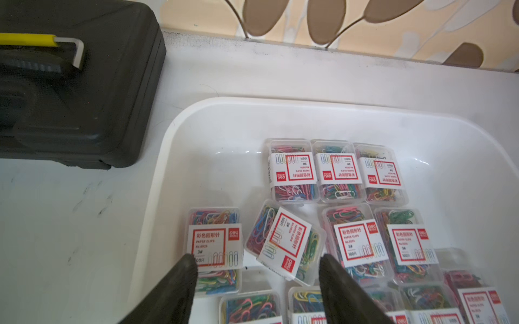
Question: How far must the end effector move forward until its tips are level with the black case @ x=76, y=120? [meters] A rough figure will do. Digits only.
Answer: 0.09

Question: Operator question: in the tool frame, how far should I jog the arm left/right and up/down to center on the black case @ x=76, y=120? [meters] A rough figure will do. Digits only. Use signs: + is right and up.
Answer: -0.15, 0.05

